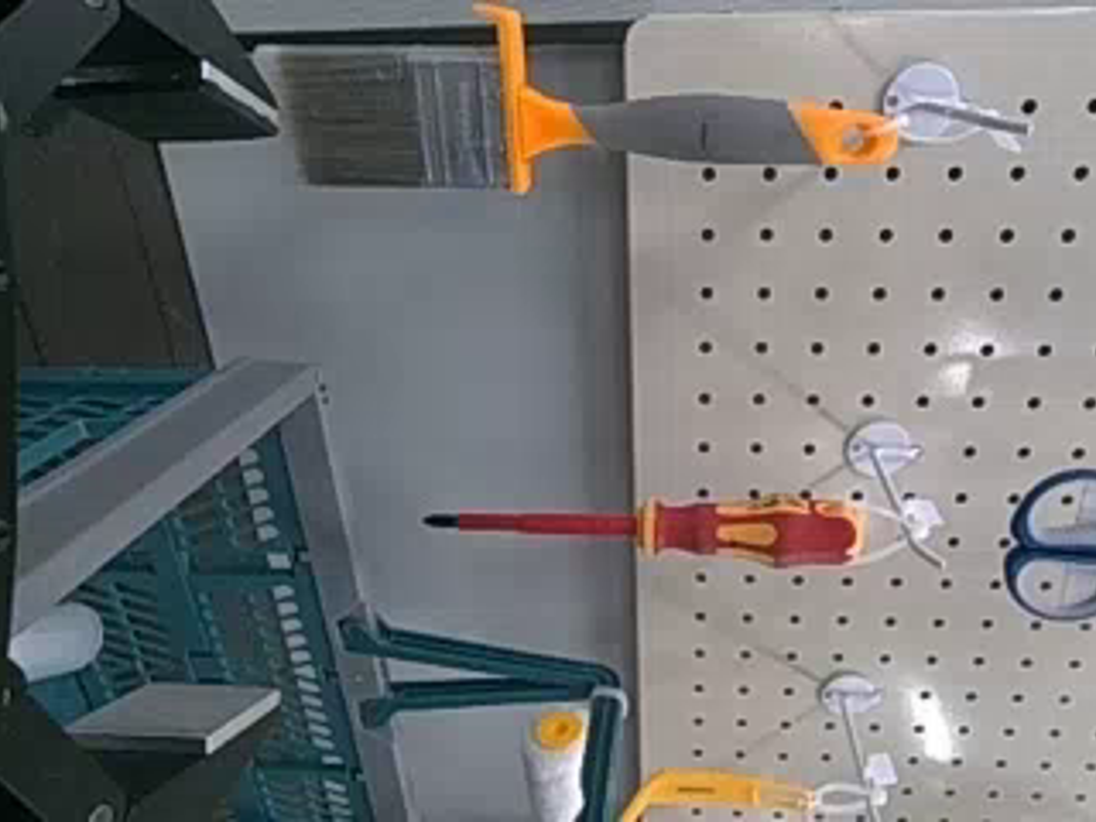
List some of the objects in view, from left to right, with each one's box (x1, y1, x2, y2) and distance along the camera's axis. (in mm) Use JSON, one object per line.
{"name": "teal plastic crate", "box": [17, 370, 373, 822], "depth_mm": 320}
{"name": "paint brush", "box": [260, 3, 901, 195], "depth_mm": 274}
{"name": "red screwdriver", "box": [425, 497, 867, 569], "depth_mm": 327}
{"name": "paint roller", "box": [524, 709, 589, 822], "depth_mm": 393}
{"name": "white pegboard hook", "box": [843, 418, 945, 569], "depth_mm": 404}
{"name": "white pegboard hook", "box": [884, 62, 1031, 151], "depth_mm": 332}

